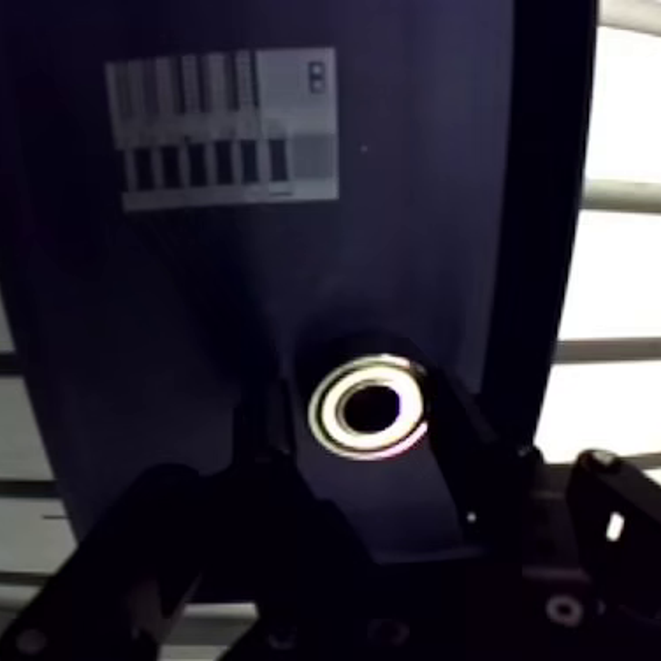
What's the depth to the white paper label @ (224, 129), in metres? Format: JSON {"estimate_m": 0.145}
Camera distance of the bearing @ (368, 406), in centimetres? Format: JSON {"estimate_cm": 17.9}
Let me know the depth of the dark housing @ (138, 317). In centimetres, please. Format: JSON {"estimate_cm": 16.9}
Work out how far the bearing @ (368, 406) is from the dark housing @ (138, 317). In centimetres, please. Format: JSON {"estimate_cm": 6.5}
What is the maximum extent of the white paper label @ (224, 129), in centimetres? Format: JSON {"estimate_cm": 5.1}
